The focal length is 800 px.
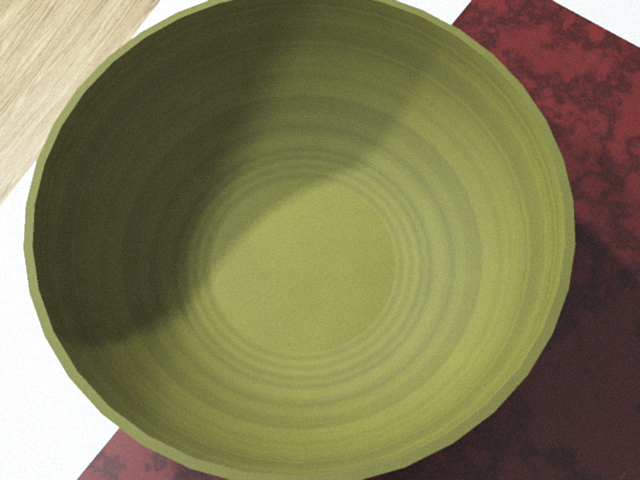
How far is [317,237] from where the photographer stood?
31.0 centimetres

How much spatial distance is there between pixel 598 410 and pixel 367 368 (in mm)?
84

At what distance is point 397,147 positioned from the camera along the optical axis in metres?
0.315

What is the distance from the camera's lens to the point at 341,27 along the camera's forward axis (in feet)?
0.988

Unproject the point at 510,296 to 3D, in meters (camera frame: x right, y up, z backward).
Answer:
(0.065, -0.019, -0.272)

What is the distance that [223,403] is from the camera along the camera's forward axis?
10.73 inches

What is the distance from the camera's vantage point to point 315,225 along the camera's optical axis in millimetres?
312

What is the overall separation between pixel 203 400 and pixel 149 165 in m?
0.092

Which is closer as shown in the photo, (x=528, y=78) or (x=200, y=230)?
(x=200, y=230)

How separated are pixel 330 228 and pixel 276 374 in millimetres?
61

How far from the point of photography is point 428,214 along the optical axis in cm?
30.9

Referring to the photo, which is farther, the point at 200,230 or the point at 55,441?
the point at 200,230

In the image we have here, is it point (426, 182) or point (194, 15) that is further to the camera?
point (426, 182)

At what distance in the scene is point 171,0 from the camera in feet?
1.182

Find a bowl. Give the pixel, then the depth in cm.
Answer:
(299,237), 31.0 cm

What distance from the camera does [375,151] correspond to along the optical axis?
0.318m

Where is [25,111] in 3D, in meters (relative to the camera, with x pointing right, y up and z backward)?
(-0.394, 0.172, -1.072)

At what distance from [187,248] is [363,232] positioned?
0.068 meters
